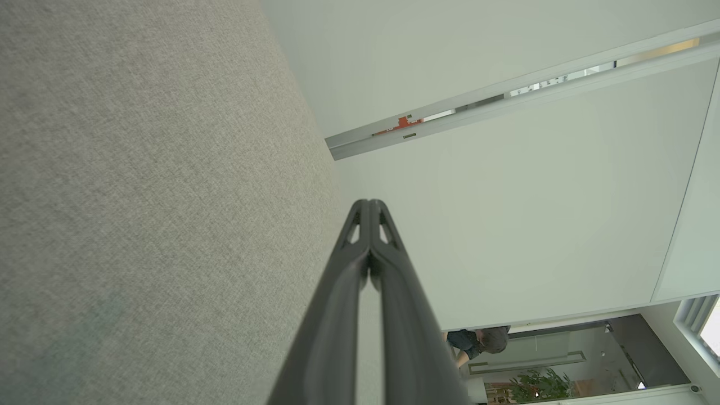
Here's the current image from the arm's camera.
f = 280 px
Of the spot at pixel <158, 303> and the spot at pixel <608, 107>, the camera is farther from the spot at pixel <608, 107>.
Between the spot at pixel <113, 165> and the spot at pixel <506, 216>, the greater distance from the camera belongs to the spot at pixel <506, 216>.
The spot at pixel <660, 227> sits 0.80 m from the camera.
Comparing how far the spot at pixel <137, 264> and the spot at pixel <432, 37> are from the camera, the nearer is the spot at pixel <137, 264>.
